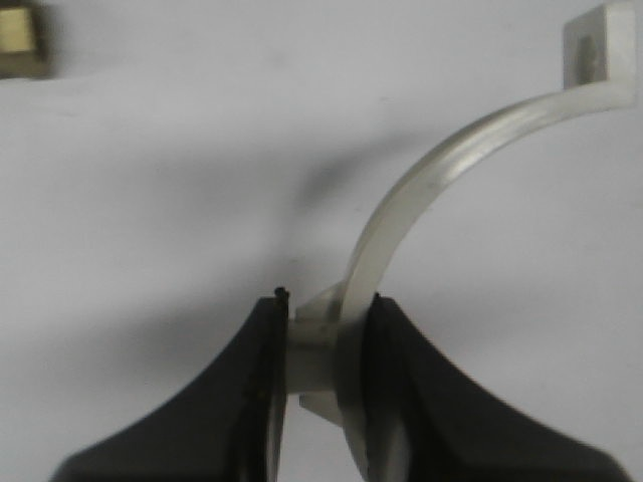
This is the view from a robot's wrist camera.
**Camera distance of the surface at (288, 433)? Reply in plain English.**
The surface at (288, 433) sits about 20.3 centimeters away.

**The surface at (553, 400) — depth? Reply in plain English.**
That's 23.0 centimeters.

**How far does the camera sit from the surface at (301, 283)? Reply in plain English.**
20.3 centimeters, roughly.

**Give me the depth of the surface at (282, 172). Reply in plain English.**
Somewhere near 20.1 centimeters.

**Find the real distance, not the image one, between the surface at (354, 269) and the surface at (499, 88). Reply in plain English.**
About 14.8 centimeters, straight-line.

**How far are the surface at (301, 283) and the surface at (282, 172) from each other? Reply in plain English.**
Somewhere around 4.7 centimeters.

